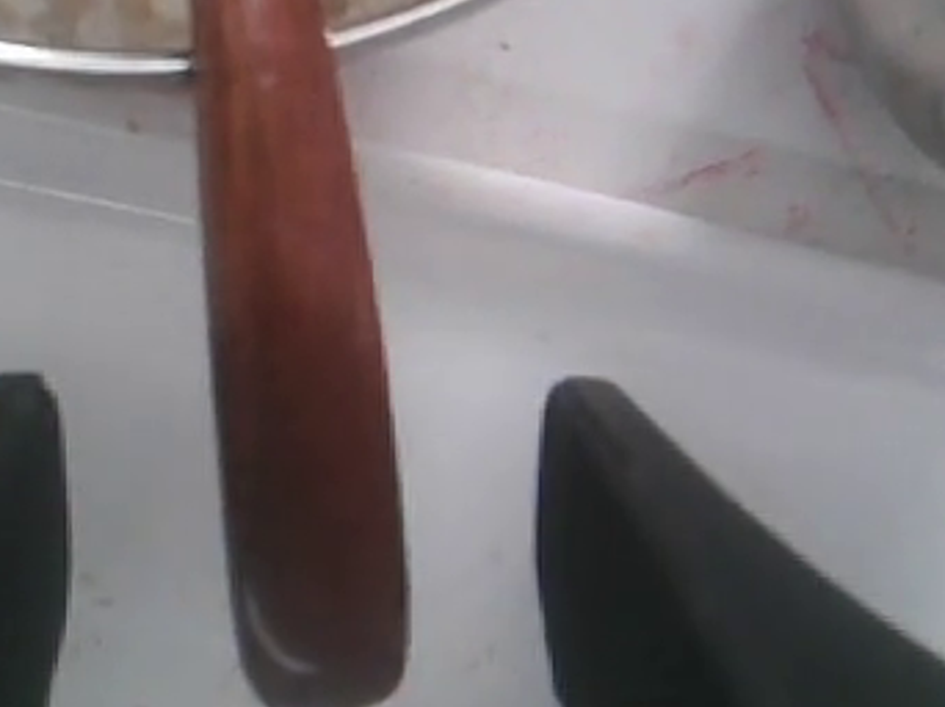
Report the horizontal and vertical correction that brings the gripper in line with the wooden spoon seen at (310, 473). Answer in cm. Format: JSON Positive means right and up.
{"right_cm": 0.1, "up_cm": 1.2}
